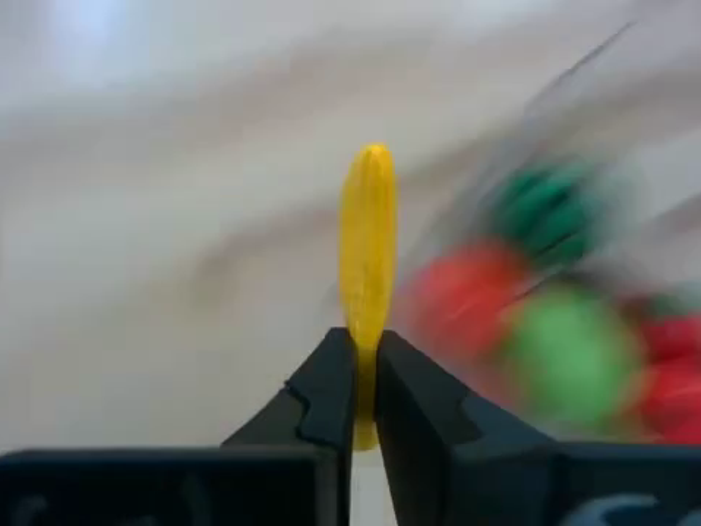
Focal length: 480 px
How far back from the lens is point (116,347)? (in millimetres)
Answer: It's 212 millimetres away.
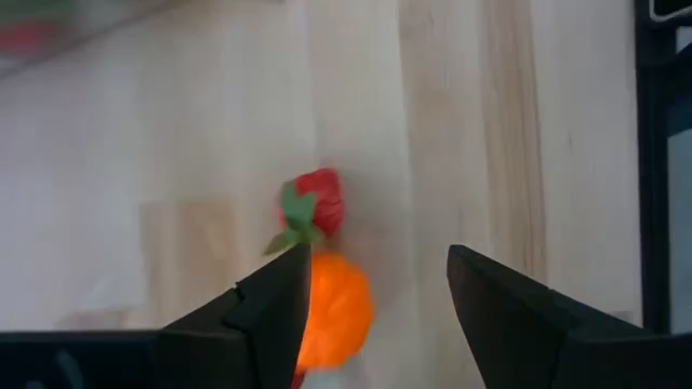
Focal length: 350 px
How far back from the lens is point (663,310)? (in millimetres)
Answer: It's 219 millimetres away.
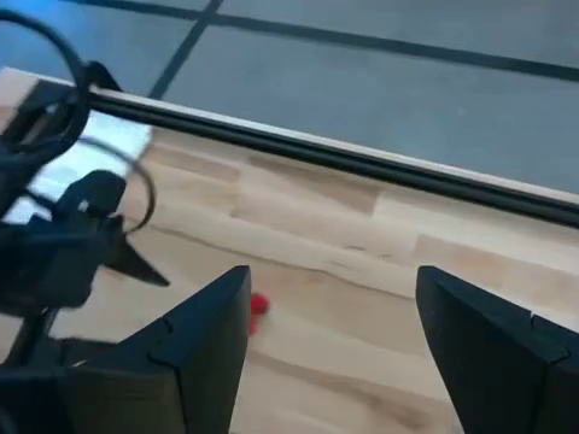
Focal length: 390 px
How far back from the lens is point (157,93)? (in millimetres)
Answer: It's 1798 millimetres away.
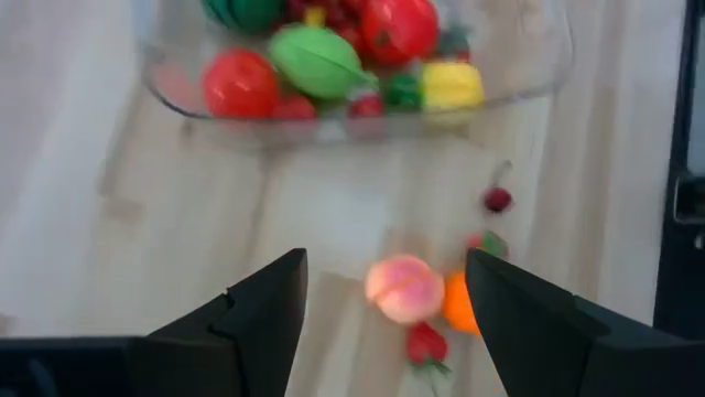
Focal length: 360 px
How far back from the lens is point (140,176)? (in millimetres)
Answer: It's 266 millimetres away.
